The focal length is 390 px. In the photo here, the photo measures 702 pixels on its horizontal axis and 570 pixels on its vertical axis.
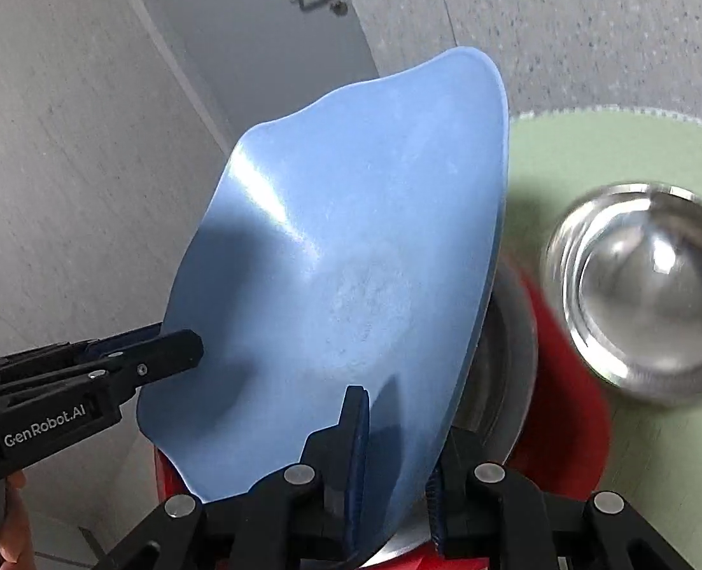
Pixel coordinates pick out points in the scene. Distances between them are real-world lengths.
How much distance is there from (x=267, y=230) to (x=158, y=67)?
1.535 meters

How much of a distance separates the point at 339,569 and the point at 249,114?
1603mm

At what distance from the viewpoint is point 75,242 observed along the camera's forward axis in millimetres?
1229

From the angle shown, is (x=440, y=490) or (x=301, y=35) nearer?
(x=440, y=490)

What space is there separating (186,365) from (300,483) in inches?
5.59

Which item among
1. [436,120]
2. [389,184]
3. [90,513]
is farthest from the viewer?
[90,513]

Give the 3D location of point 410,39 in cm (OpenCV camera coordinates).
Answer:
(12.7, -59.8, 81.0)

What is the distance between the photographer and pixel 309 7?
899 mm

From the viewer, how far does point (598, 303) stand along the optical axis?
0.686 feet

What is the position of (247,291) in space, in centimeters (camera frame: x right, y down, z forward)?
(-6.1, 0.4, 22.4)

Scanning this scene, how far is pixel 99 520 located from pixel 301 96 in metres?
1.949

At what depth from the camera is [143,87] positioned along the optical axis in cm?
126.0

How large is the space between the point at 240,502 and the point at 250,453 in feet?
0.326

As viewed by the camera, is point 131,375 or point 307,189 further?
point 307,189

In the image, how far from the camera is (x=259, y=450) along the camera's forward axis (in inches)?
6.46

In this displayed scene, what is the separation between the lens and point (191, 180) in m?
1.578

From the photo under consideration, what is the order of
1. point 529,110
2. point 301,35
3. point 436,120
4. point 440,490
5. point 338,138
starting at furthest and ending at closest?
point 301,35 → point 529,110 → point 338,138 → point 436,120 → point 440,490

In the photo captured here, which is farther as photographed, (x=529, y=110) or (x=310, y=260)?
(x=529, y=110)

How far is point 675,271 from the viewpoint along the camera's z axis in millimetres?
187

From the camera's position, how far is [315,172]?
0.685 ft

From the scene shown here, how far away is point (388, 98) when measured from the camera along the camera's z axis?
164 mm

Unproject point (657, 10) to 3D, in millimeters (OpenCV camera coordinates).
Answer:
(552, -533, 425)

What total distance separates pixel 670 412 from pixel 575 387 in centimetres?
8.4
